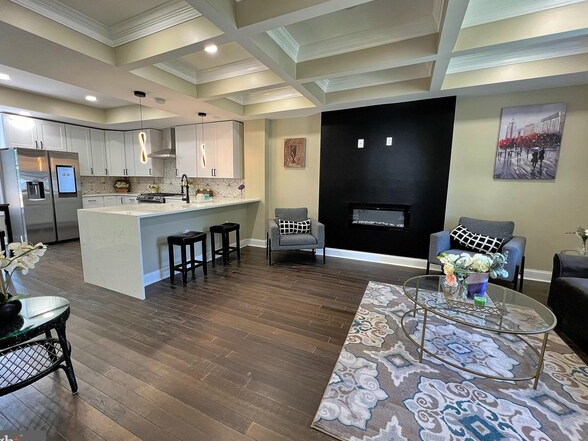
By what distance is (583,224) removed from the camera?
343 cm

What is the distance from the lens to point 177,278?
3590mm

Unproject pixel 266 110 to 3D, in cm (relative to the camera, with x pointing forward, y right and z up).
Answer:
(446, -50, 196)

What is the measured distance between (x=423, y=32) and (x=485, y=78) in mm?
1351

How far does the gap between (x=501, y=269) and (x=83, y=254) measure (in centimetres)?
462

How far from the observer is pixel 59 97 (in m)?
4.51

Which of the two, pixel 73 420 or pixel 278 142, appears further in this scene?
pixel 278 142

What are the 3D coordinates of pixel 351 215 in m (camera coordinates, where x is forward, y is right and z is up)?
(4.59, 1.02, 0.10)

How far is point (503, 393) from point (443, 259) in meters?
0.95

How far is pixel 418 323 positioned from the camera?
8.14ft

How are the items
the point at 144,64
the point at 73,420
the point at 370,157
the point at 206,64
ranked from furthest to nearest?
1. the point at 370,157
2. the point at 206,64
3. the point at 144,64
4. the point at 73,420

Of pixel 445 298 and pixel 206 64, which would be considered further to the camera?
pixel 206 64

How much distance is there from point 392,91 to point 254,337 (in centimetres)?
362

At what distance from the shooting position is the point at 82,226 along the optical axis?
3231 mm

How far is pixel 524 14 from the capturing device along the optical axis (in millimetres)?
2209

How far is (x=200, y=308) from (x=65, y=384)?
1181mm

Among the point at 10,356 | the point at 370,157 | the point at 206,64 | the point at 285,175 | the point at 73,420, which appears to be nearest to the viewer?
the point at 73,420

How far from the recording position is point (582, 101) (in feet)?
10.6

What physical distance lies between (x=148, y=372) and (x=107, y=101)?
5071mm

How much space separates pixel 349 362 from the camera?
77.1 inches

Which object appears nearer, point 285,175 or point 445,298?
point 445,298

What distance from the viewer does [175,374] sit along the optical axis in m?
1.82

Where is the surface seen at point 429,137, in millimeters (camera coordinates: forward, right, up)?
(3907, 2062, 1275)
